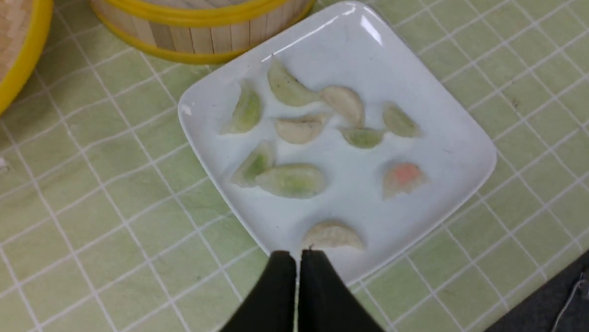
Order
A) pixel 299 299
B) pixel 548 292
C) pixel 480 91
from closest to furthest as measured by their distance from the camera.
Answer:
pixel 299 299 < pixel 480 91 < pixel 548 292

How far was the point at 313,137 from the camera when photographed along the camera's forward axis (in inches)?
16.39

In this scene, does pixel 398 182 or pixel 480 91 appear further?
pixel 480 91

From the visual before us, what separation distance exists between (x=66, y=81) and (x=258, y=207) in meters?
0.22

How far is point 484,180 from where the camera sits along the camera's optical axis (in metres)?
0.41

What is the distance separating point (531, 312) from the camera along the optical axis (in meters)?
1.04

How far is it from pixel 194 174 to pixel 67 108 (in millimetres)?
134

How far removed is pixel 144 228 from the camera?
384 millimetres

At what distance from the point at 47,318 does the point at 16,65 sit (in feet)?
0.65

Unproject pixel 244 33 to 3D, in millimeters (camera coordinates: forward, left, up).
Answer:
(416, 46, 123)

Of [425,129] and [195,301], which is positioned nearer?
[195,301]

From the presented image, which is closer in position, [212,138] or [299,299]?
[299,299]

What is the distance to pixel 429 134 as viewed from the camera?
0.43m

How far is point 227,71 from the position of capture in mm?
422

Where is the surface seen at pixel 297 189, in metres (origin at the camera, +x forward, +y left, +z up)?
(0.394, -0.003, -0.021)

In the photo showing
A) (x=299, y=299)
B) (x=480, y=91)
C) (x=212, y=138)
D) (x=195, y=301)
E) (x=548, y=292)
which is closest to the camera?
(x=299, y=299)

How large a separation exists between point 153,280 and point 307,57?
10.01 inches

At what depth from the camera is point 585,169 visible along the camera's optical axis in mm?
449

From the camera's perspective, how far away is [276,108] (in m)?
0.42

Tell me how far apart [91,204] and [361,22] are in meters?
0.31

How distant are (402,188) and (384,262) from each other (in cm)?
7.4

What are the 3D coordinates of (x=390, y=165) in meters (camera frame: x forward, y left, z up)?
(0.420, -0.090, 0.000)

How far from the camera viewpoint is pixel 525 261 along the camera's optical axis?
40.8cm
